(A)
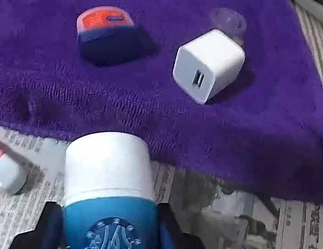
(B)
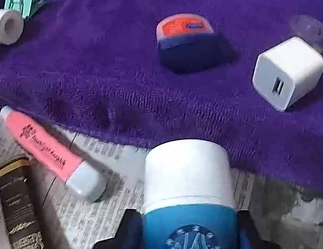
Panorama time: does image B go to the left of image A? Yes
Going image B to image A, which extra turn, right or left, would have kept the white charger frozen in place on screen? Left
